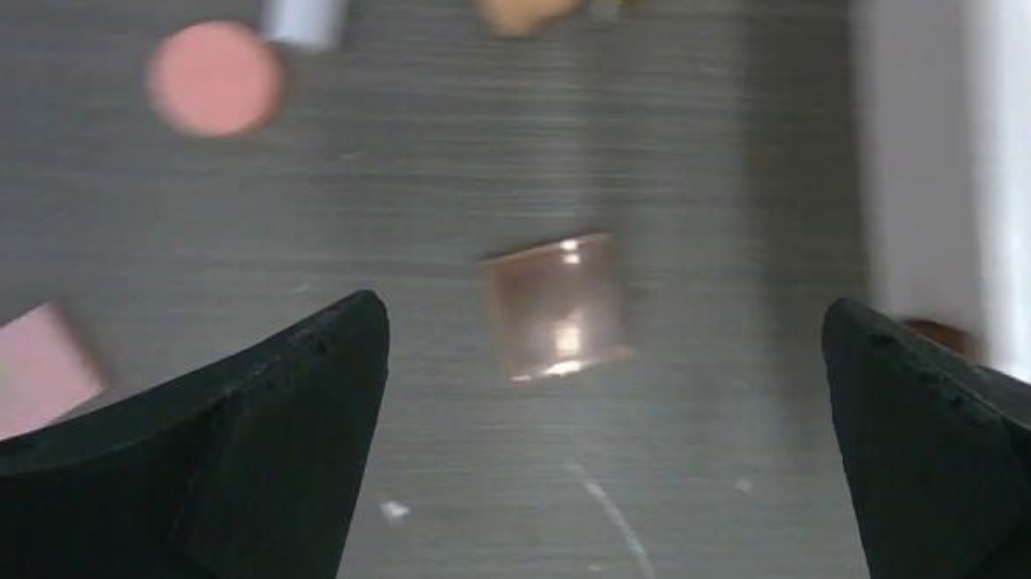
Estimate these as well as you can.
Q: Consider two statements: the square brown palette is to the right of the pink round sponge, and the square brown palette is to the left of the pink round sponge. Which statement holds, the second claim or the first claim?
A: the first claim
Q: After swapping the square brown palette with the pink round sponge, is the square brown palette on the right or left side of the pink round sponge, as seen by the camera?
A: left
Q: In top-left-origin pixel coordinates, would checking whether the y of the pink round sponge is below the y of the square brown palette numerically return true?
A: yes
